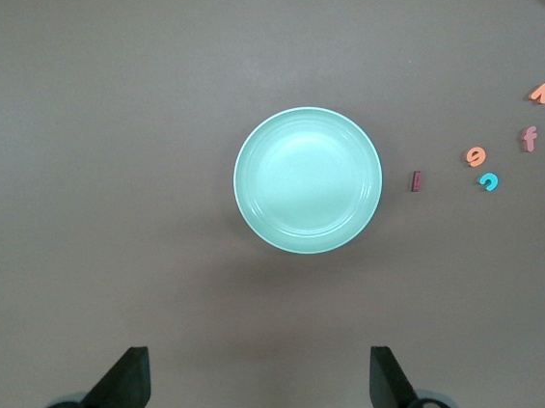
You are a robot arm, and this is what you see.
The off-center distance of the green plate near (307, 180) from the gripper centerline is 4.1 centimeters to the right.
The forward offset of the green plate near (307, 180) from the gripper's fingertips along the tool axis is 36.2 centimeters.
